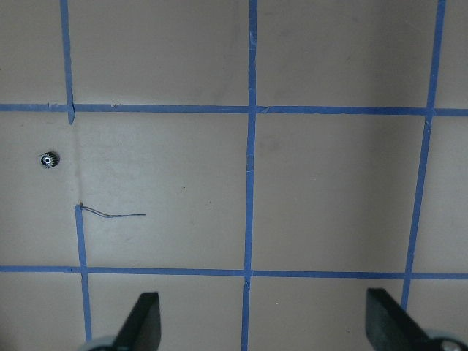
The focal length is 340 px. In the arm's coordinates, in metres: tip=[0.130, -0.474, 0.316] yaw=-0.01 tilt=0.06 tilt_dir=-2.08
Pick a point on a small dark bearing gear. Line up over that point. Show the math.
Small dark bearing gear: pixel (49, 159)
Spot straight below the gripper: (250, 183)
Offset right in the image ~ -0.279 m
Offset up in the image ~ 0.041 m
Image right, in the arm's axes = (cos(yaw), sin(yaw)) = (cos(-0.01), sin(-0.01)) = (1.000, -0.010)
Image up, in the arm's axes = (-sin(yaw), cos(yaw)) = (0.010, 1.000)
Move = offset right * image right + offset up * image up = -0.279 * (1.000, -0.010) + 0.041 * (0.010, 1.000) = (-0.279, 0.044) m
New position = tip + move = (0.130, -0.474) + (-0.279, 0.044) = (-0.149, -0.430) m
Distance to move = sqrt((-0.279)**2 + 0.044**2) = 0.282 m
Already lined up (within 0.02 m)? 0.282 >= 0.02, so no
